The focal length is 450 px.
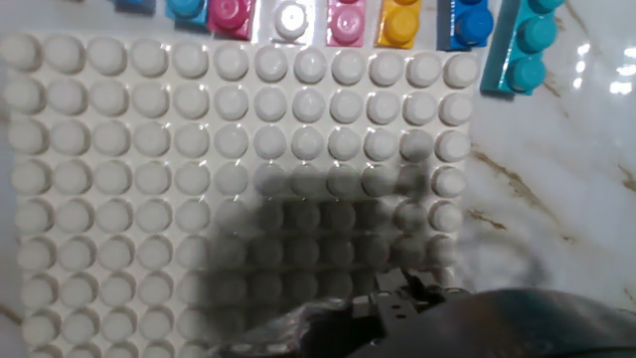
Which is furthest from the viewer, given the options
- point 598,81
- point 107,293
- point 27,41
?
point 598,81

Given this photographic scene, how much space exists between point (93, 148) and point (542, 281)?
0.436 metres

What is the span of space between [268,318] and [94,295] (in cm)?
15.1

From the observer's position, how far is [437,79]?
0.379 m

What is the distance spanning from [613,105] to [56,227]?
20.28 inches

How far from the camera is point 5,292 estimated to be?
410mm

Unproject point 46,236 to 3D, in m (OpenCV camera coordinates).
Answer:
(-0.234, 0.046, 0.380)

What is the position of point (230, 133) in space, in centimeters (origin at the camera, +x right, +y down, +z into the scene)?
(-7.8, -4.0, 37.3)

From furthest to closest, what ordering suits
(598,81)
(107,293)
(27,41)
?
(598,81) > (107,293) > (27,41)

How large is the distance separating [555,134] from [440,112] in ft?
0.422

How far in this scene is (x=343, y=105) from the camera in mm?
377

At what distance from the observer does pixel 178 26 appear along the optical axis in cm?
37.8

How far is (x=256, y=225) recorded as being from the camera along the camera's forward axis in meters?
0.392

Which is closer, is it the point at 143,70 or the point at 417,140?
the point at 143,70

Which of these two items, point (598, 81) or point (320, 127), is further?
point (598, 81)

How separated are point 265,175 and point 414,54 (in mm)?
163

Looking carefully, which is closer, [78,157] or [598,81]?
[78,157]

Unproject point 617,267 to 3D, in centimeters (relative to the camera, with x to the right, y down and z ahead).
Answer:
(30.0, 8.7, 46.1)

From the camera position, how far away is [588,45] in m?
0.417

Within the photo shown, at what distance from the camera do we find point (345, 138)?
38.3 centimetres

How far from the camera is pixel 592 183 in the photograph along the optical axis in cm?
44.4

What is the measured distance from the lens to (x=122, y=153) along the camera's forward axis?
37.1 centimetres

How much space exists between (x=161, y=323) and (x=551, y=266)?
0.378 meters
